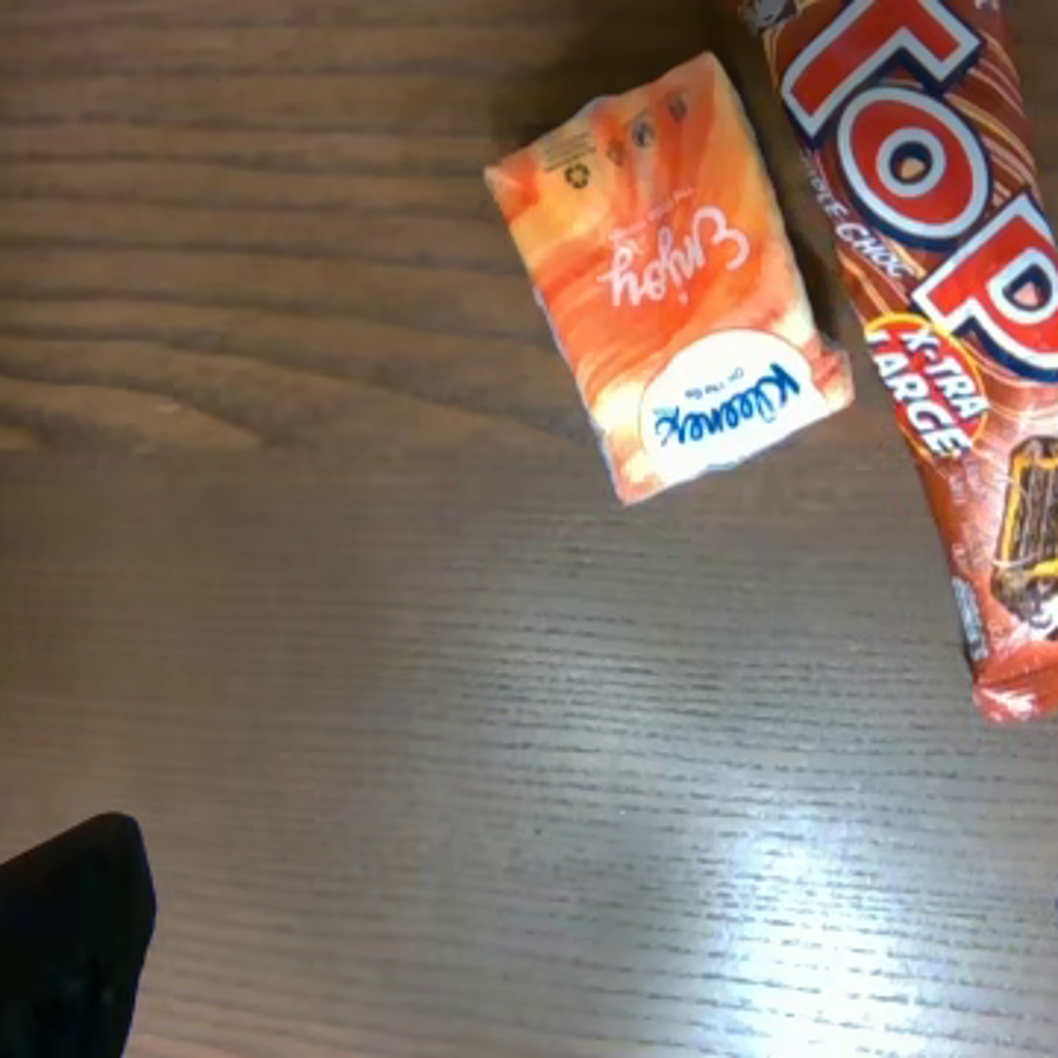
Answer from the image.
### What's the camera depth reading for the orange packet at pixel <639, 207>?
Approx. 7.2 inches.

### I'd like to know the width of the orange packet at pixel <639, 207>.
Approx. 1.9 inches.

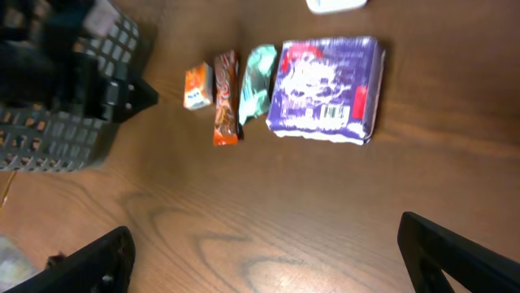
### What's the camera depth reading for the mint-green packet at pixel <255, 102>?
Approx. 15.0 inches.

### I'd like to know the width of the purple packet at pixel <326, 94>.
Approx. 5.1 inches.

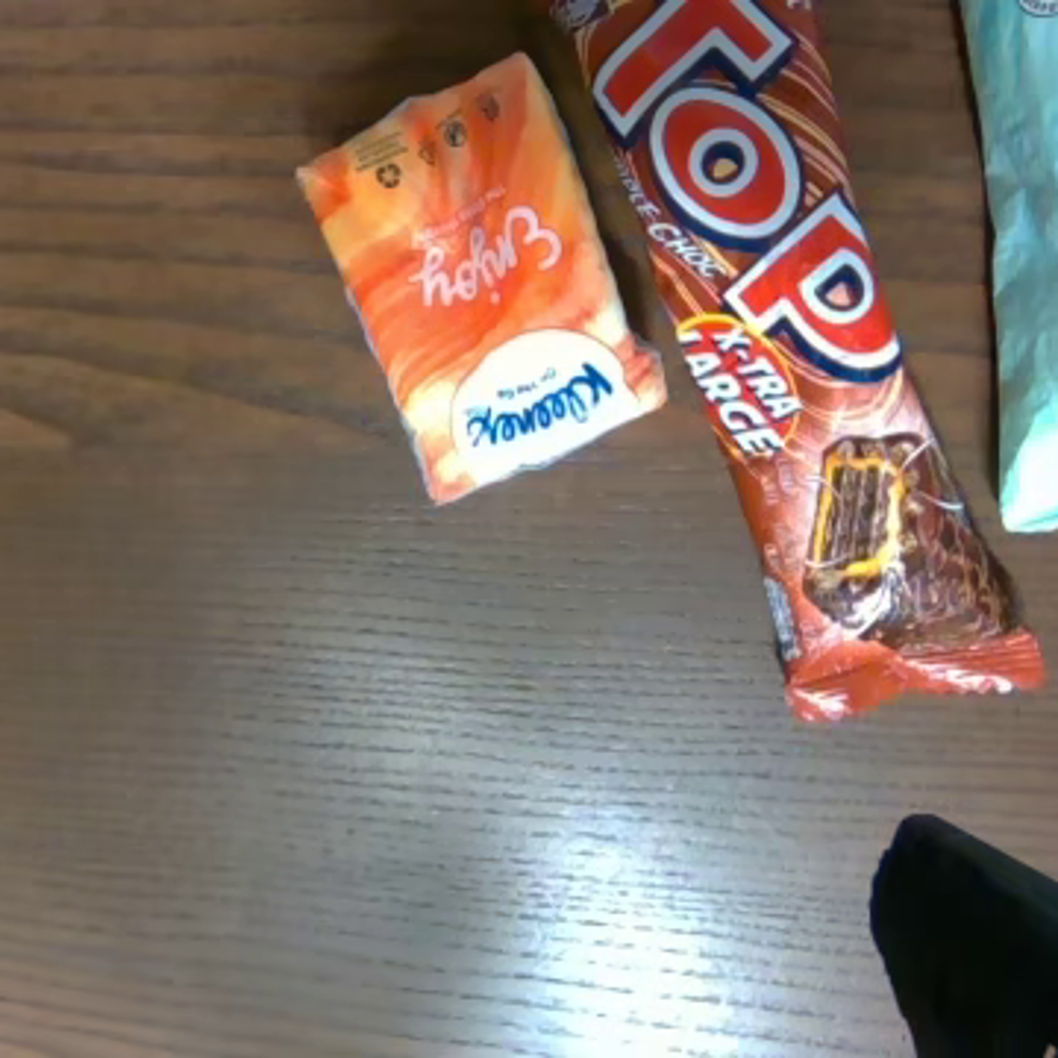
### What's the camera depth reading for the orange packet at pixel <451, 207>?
Approx. 7.2 inches.

